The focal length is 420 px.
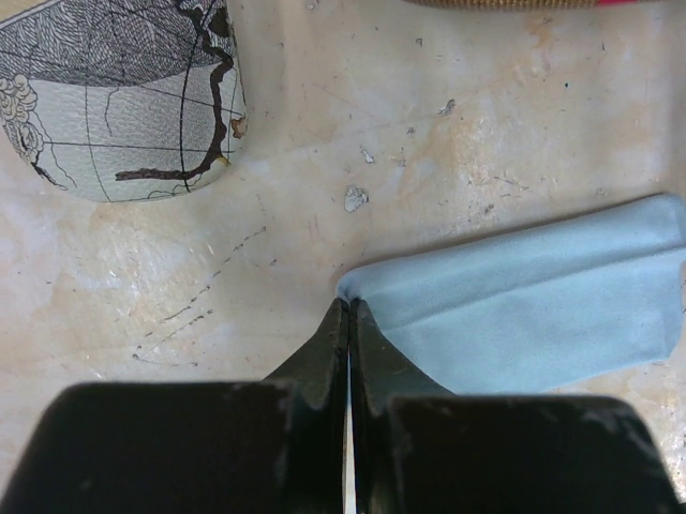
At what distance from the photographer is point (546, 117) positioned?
143 millimetres

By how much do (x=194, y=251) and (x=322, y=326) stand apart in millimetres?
57

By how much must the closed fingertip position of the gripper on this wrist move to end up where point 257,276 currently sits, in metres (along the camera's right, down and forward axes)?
(-0.033, -0.012, -0.001)

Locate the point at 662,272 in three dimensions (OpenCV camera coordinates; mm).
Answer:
(120, 6, 158)

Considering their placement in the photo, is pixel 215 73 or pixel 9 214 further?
pixel 9 214

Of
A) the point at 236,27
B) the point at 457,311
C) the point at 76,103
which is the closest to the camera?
the point at 76,103

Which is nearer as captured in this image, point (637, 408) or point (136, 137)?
point (136, 137)

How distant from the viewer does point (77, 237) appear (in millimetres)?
140

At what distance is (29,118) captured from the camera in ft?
0.325

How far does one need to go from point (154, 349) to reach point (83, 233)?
4.7 cm

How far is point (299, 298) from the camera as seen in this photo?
5.93 inches

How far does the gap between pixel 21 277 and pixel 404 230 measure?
13.3 centimetres

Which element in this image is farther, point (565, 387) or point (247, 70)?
point (565, 387)

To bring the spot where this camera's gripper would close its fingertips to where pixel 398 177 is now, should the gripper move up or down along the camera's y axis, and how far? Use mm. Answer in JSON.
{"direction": "up", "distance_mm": 47}

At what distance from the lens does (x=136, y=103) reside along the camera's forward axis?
0.101m

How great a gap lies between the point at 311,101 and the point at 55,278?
0.350ft

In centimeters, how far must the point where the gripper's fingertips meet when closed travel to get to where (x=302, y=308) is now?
1.8

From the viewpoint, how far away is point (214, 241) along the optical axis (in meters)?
0.144

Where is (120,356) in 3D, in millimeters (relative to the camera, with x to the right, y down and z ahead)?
(-83, 36, 150)

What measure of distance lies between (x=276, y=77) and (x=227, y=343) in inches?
3.67

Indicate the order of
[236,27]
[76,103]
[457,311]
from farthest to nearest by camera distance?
1. [457,311]
2. [236,27]
3. [76,103]

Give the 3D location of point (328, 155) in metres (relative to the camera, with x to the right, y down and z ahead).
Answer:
(-0.007, -0.034, 0.140)

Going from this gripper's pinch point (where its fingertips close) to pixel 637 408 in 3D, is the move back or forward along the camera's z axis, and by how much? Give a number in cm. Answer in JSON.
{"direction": "forward", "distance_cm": 2.2}

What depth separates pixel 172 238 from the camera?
5.61 inches

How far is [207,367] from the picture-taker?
0.154 meters

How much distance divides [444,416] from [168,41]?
0.105m

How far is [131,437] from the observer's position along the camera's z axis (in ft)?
0.104
